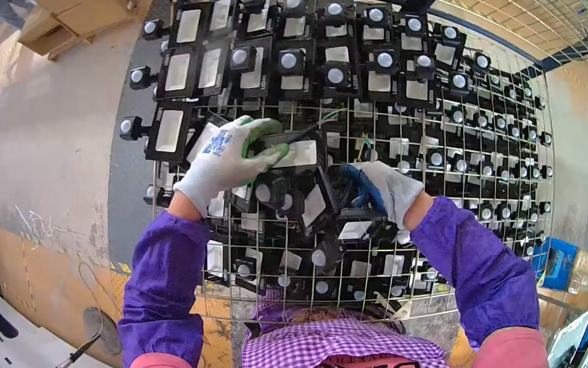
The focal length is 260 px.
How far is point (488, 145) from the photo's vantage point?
1.714 feet

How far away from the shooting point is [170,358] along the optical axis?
200mm

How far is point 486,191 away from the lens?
1.770 feet

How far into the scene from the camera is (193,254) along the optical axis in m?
0.29

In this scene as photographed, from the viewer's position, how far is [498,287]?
8.99 inches

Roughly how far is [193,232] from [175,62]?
32.5 centimetres

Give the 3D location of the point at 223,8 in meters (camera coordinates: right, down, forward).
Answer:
(-0.146, -0.362, 0.423)

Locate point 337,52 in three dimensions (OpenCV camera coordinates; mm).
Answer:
(74, -232, 406)

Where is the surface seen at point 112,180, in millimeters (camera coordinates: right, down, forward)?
(-1081, -32, 1246)

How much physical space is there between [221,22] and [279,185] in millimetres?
360

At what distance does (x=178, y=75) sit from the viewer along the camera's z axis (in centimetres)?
40.6

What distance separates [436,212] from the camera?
0.965ft

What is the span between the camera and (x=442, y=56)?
410mm

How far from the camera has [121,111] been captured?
4.077 ft

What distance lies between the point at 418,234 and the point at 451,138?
337mm
